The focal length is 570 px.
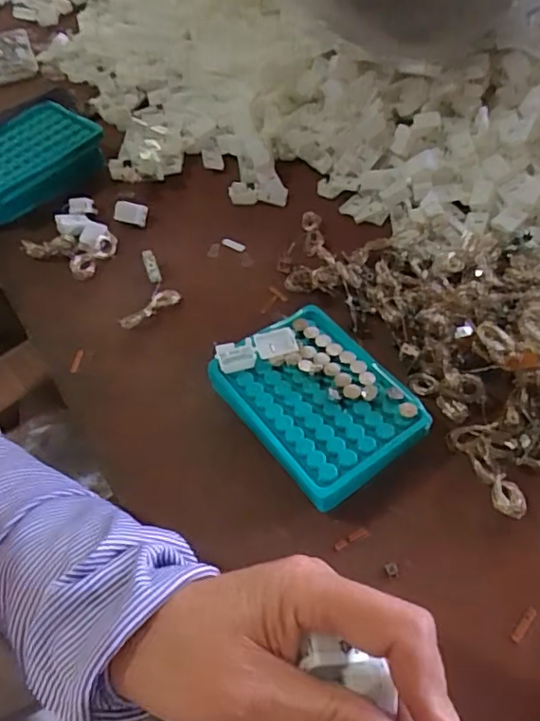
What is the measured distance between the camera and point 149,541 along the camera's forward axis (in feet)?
0.854

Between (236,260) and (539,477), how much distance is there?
1.034 feet

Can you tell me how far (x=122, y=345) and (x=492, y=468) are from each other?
29.8 centimetres

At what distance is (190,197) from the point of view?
0.587 m

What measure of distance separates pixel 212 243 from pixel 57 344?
0.166m

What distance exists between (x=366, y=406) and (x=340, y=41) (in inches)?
15.24

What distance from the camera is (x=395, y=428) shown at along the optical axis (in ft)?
1.177

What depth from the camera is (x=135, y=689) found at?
0.693ft

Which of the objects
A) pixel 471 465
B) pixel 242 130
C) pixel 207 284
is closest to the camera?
pixel 471 465

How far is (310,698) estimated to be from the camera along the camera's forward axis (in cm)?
18.9

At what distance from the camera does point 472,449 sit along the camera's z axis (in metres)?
0.370

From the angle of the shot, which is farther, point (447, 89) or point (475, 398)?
point (447, 89)

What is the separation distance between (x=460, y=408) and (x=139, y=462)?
23.5cm

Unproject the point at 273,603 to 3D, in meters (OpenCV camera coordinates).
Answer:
(0.001, 0.091, 0.205)

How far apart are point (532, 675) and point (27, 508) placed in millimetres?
279

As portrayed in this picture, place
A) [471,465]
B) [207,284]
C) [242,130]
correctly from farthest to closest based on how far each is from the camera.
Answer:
1. [242,130]
2. [207,284]
3. [471,465]

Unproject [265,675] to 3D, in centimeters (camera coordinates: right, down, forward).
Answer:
(-0.1, 11.3, 19.6)

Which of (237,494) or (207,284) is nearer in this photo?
(237,494)

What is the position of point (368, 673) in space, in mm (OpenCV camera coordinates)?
(37, 117, 201)

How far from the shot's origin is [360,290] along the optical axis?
1.505ft

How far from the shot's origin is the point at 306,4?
562 millimetres

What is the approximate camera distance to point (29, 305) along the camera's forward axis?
1.692 feet
